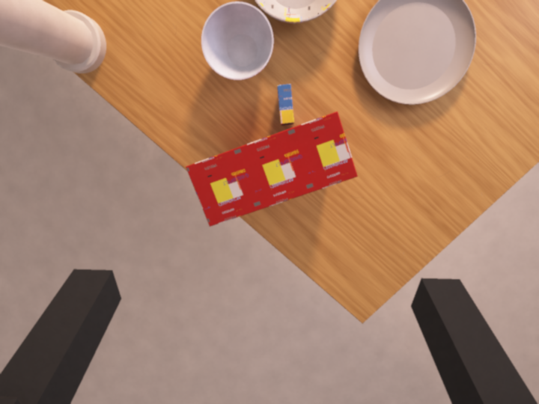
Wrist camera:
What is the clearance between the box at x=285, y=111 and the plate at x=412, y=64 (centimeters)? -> roughly 11 centimetres
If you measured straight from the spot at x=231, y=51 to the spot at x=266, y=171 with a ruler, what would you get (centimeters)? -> roughly 28 centimetres
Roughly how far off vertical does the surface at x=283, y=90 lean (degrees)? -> roughly 90°
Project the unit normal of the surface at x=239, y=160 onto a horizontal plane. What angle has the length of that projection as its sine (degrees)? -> roughly 0°
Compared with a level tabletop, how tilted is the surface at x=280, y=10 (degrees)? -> roughly 33°
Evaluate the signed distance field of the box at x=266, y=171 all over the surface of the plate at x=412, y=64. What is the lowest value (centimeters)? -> roughly 9 centimetres
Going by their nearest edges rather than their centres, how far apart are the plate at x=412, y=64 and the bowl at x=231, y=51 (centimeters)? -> roughly 13 centimetres
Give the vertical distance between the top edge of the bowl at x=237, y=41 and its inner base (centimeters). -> roughly 5 centimetres
